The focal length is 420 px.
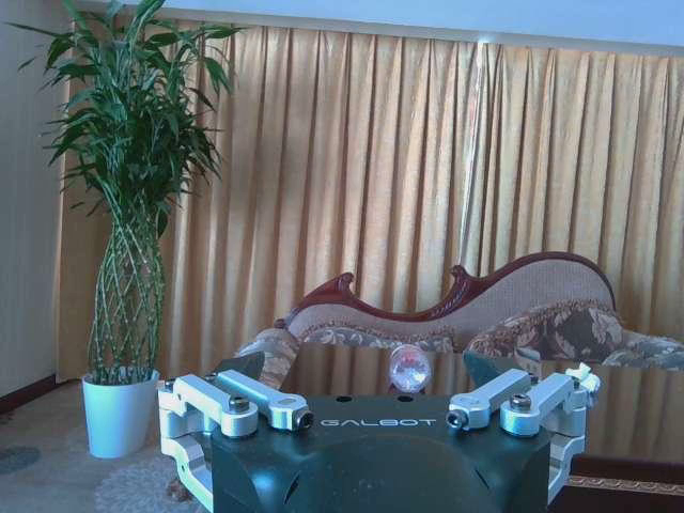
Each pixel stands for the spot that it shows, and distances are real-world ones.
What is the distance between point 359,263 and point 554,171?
1.370 m

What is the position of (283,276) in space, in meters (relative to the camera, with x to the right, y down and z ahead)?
(-0.381, 0.090, 2.666)

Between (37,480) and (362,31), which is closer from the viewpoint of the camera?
(37,480)

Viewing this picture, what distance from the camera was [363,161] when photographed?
2.621m

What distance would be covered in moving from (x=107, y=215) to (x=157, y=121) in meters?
1.052

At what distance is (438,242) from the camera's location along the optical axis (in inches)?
102.66

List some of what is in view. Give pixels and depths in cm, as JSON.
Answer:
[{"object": "bottle", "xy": [408, 366], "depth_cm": 65.0}]

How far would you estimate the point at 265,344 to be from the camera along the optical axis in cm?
173.6

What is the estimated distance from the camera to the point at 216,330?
2.640m

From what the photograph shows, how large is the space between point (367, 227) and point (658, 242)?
1866 mm

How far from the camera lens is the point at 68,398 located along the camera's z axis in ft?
8.125

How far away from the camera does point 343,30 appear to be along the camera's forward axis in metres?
2.584

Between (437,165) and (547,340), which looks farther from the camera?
(437,165)

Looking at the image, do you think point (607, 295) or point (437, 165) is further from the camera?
point (437, 165)

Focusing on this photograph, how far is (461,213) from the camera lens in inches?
103.35

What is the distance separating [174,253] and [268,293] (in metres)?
0.635

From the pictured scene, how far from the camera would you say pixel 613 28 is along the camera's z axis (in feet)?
7.783

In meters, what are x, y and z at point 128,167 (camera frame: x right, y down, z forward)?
(-0.943, -0.415, 1.833)
